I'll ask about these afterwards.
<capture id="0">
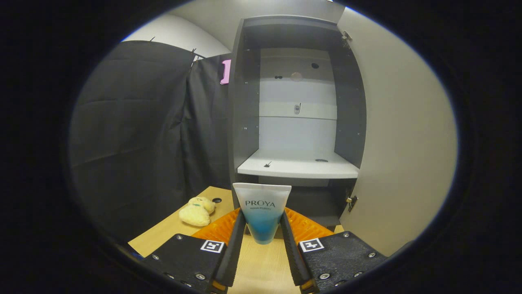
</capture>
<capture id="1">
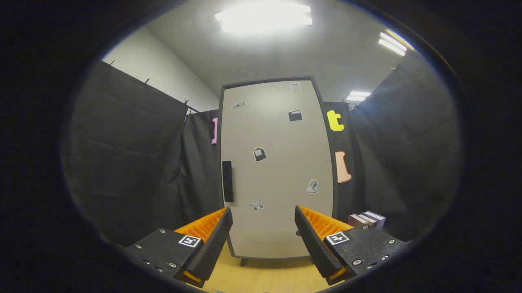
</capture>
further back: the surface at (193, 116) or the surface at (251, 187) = surface at (193, 116)
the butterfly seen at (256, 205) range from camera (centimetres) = 33
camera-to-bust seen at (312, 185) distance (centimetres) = 33
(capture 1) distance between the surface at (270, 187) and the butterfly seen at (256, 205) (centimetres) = 7
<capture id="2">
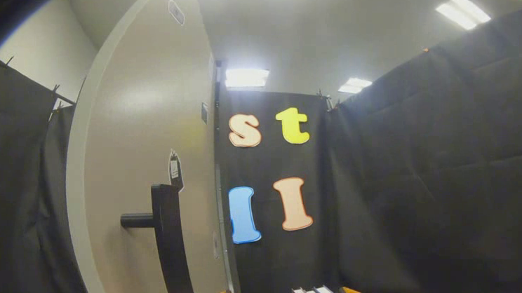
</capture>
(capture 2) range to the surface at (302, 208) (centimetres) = 115
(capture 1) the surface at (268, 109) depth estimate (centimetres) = 40
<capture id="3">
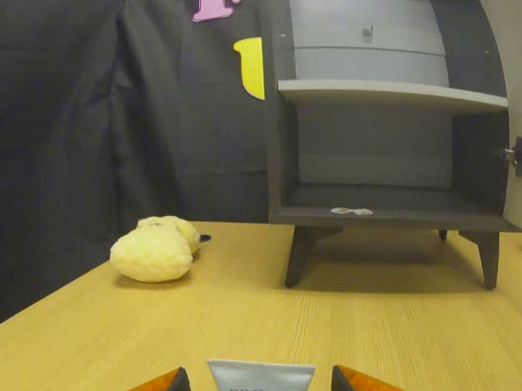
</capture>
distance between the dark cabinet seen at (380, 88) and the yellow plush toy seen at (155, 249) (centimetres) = 43
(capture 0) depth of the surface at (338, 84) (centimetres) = 41
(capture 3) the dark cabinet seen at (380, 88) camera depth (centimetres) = 36
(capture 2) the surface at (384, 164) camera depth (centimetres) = 90
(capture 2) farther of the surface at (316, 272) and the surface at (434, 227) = surface at (316, 272)
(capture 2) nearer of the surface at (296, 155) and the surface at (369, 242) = surface at (369, 242)
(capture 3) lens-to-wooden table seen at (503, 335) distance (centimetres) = 27
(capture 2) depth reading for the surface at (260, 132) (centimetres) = 128
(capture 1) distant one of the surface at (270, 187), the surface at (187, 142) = surface at (187, 142)
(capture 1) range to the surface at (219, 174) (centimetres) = 36
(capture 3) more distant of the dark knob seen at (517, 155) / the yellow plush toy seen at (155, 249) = yellow plush toy
